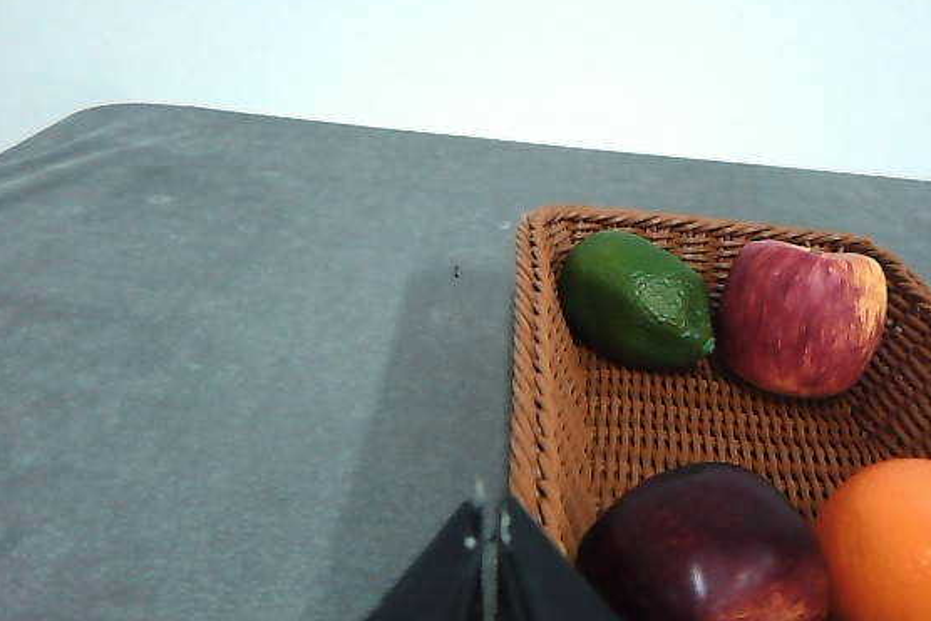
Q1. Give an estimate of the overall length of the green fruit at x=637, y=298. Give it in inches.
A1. 3.3

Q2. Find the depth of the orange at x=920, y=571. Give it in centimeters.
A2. 20.6

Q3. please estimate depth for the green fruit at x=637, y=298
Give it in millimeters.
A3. 350

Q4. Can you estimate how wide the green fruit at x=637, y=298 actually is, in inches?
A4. 2.3

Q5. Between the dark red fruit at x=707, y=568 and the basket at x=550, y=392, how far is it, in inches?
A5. 3.2

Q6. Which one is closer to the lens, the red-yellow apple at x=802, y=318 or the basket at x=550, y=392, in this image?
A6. basket

